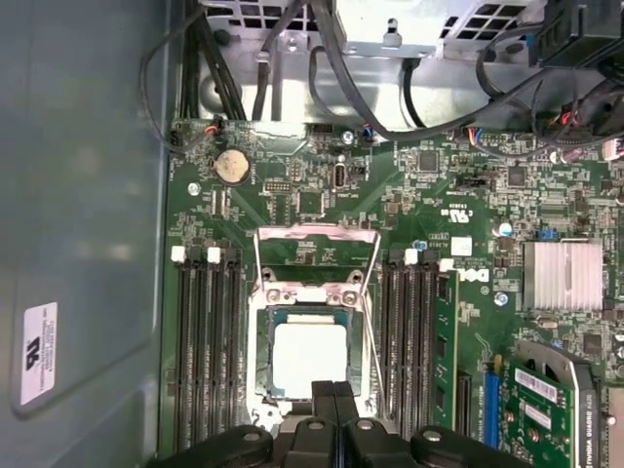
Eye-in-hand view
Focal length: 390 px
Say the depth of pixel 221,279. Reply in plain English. The camera is 23.4 cm from pixel 221,279.
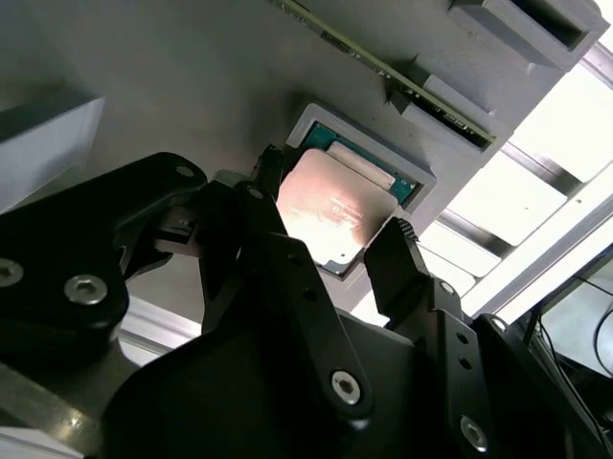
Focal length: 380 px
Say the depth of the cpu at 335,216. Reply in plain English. The camera is 15.1 cm from the cpu at 335,216.
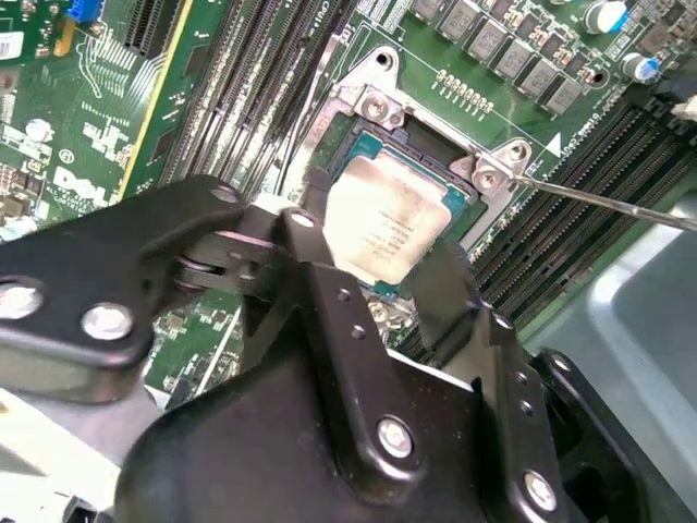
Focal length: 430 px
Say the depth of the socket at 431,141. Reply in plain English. The camera is 14.9 cm from the socket at 431,141.
